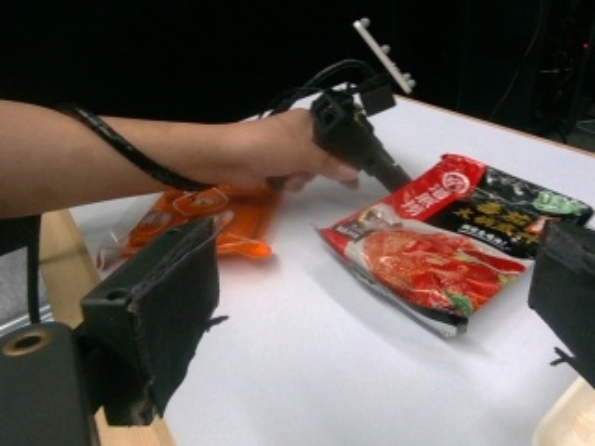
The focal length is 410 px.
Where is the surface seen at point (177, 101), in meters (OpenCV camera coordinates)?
(-0.366, -0.375, 1.279)

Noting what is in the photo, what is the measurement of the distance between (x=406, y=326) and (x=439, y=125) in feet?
1.172

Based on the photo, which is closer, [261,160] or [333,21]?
[261,160]

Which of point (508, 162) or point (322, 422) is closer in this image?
point (322, 422)

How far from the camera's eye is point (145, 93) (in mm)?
1221

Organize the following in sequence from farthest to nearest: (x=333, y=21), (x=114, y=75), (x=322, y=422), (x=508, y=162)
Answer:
(x=333, y=21)
(x=114, y=75)
(x=508, y=162)
(x=322, y=422)

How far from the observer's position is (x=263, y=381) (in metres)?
0.277

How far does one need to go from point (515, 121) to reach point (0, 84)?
1691 mm

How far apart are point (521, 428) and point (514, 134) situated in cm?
39.6

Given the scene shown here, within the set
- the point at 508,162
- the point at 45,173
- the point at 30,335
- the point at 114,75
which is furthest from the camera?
the point at 114,75

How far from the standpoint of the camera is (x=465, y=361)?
261 mm

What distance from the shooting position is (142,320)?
6.8 cm

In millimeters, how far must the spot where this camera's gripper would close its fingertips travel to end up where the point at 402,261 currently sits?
198

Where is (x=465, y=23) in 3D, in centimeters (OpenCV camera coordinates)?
(58.8, -69.9, 135.6)

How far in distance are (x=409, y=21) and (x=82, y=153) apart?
4.861ft

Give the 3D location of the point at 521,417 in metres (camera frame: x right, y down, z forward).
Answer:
(0.132, 0.115, 0.226)

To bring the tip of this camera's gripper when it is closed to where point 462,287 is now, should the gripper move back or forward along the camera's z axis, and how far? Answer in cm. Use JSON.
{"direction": "forward", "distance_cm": 16.0}

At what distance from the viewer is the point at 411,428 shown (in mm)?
234

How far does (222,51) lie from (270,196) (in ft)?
3.285

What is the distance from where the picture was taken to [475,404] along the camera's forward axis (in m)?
0.237

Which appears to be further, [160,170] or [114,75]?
[114,75]

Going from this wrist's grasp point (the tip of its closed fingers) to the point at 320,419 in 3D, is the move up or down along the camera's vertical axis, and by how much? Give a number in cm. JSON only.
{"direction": "down", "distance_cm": 11.5}

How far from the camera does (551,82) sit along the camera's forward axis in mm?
1571

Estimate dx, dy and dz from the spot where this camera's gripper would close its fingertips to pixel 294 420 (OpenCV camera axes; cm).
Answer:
(-2.0, 11.6, 14.0)

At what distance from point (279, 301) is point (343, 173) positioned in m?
0.127

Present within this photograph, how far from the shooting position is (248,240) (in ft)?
1.215

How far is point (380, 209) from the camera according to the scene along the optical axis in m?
0.351
